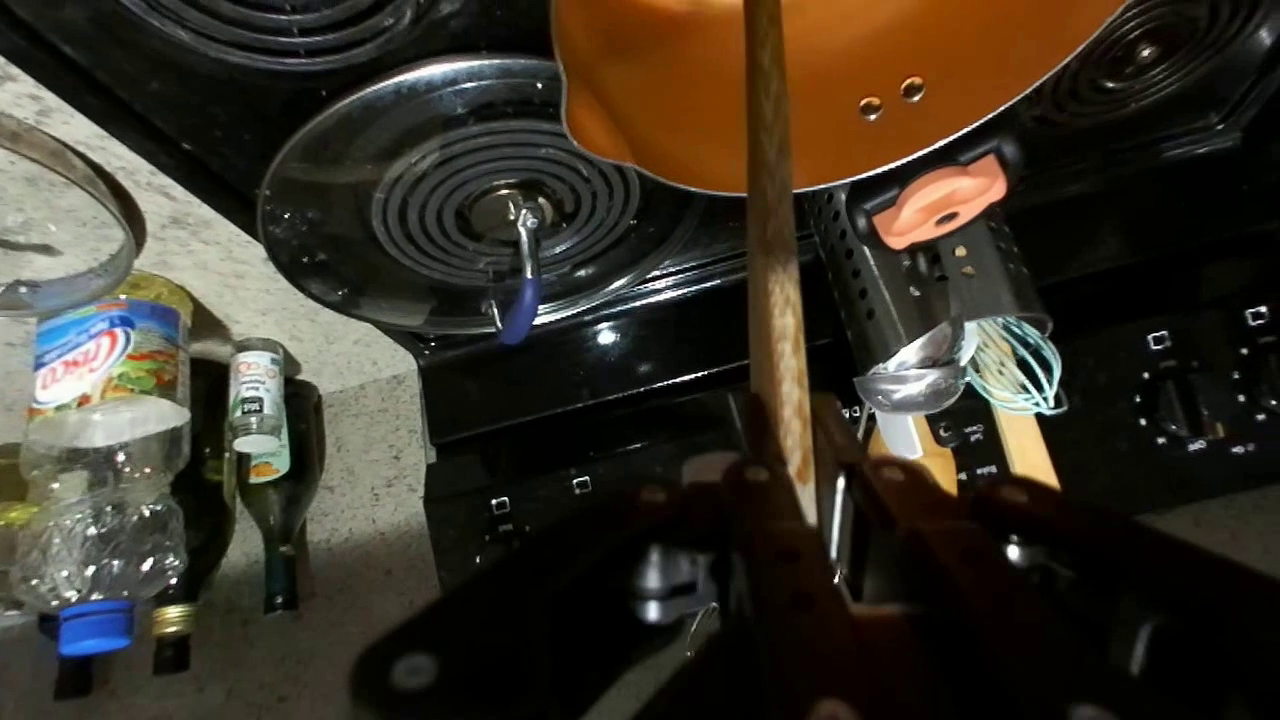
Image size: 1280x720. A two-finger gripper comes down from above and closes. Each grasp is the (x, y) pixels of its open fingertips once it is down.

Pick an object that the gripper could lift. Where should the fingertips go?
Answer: [[491, 275], [544, 276]]

